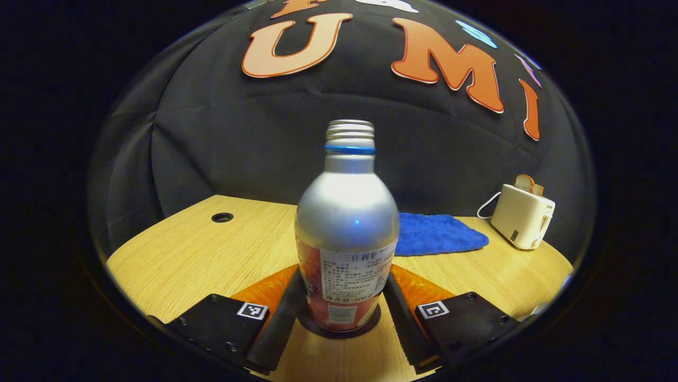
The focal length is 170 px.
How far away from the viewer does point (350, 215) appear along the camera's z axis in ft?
0.241

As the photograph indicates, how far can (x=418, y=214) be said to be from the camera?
399 mm

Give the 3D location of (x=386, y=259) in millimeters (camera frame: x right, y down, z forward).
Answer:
(27, 41, 84)

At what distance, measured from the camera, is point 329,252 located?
7.4 centimetres

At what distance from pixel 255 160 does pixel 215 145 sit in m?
0.140

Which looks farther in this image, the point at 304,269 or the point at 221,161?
the point at 221,161

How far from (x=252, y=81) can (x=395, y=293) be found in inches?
20.26

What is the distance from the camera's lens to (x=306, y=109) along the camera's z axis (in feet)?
1.099

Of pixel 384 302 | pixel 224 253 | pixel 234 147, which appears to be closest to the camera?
pixel 384 302

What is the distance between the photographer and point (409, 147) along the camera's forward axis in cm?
35.2

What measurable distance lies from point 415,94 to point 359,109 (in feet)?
0.461

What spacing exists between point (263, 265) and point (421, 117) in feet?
1.470

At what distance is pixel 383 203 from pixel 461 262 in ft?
0.943

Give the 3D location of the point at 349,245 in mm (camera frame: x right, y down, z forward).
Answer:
(5, 26, 71)

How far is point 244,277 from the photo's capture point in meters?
0.176

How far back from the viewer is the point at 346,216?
2.89 inches

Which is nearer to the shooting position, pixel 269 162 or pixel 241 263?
pixel 241 263

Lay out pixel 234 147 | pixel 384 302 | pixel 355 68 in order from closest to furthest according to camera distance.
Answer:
pixel 384 302
pixel 355 68
pixel 234 147

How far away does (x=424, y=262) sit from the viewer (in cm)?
23.8

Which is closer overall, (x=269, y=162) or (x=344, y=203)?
(x=344, y=203)

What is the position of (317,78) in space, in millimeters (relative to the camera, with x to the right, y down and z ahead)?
(-49, -298, 298)

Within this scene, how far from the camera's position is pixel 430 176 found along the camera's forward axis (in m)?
0.380

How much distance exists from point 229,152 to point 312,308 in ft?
1.466
